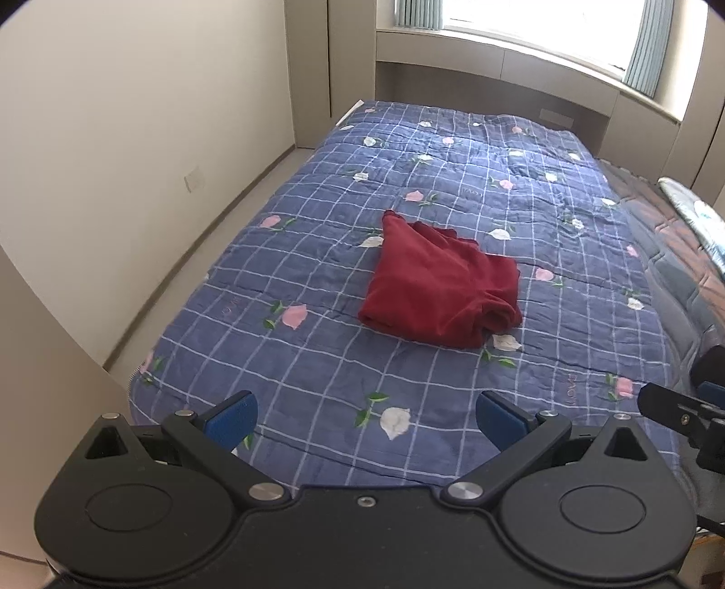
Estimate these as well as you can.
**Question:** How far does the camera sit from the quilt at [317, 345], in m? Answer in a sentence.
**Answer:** Relative to the camera, the quilt at [317, 345] sits at a depth of 0.510 meters.

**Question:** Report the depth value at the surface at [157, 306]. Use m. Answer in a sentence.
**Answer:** The surface at [157, 306] has a depth from the camera of 1.220 meters.

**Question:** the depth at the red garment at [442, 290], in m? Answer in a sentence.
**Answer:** The range from the camera to the red garment at [442, 290] is 0.524 meters.

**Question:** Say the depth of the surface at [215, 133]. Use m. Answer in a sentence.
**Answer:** Looking through the camera, the surface at [215, 133] is about 1.290 meters away.

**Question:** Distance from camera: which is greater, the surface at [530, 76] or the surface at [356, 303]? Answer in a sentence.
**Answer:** Between the surface at [530, 76] and the surface at [356, 303], the object deeper in the scene is the surface at [530, 76].

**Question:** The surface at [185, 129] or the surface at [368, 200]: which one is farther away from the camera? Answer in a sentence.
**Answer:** Of the surface at [185, 129] and the surface at [368, 200], the one farther from the camera is the surface at [185, 129].

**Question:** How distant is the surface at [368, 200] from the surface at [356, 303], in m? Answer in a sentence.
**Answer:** distance from the surface at [356, 303] to the surface at [368, 200] is roughly 0.311 meters

